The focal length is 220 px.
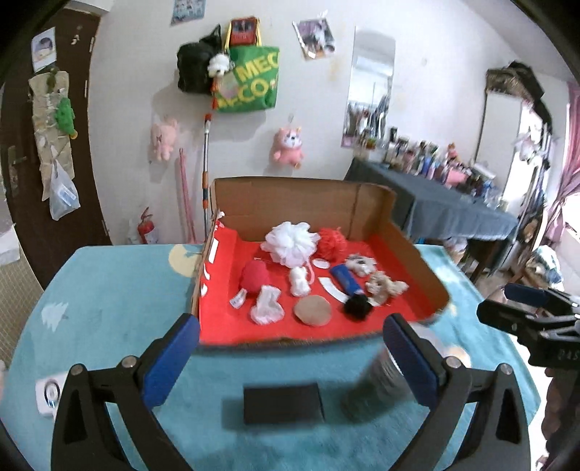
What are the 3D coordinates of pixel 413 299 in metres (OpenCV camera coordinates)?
(0.219, 0.085, 0.346)

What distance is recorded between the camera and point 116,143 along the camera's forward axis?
3.292 feet

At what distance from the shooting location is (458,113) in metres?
1.118

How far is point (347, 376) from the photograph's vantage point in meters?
0.243

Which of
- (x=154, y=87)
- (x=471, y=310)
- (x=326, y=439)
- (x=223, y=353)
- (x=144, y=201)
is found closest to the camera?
(x=326, y=439)

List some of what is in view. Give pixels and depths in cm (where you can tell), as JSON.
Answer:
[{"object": "black pompom", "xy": [357, 306], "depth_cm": 30.6}, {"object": "door", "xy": [87, 205]}, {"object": "cardboard box", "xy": [414, 253], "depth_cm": 36.0}, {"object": "teal tablecloth", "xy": [109, 290], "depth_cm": 30.4}, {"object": "black flat rectangle", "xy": [283, 402], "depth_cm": 15.9}, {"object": "red sponge", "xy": [256, 277], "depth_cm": 33.5}]

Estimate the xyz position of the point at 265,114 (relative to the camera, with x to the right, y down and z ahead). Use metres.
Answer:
(-0.147, -0.795, 1.107)

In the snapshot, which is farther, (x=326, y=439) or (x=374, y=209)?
(x=374, y=209)

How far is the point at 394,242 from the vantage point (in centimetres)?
42.3

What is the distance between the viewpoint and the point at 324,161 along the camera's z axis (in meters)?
1.325

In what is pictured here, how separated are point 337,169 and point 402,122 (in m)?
0.594

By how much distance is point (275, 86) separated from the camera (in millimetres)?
887

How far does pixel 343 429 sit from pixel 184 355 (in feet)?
0.685

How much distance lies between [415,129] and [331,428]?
170.1cm

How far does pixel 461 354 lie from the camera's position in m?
0.181

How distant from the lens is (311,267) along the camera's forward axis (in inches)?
15.19

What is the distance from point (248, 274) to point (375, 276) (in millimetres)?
216
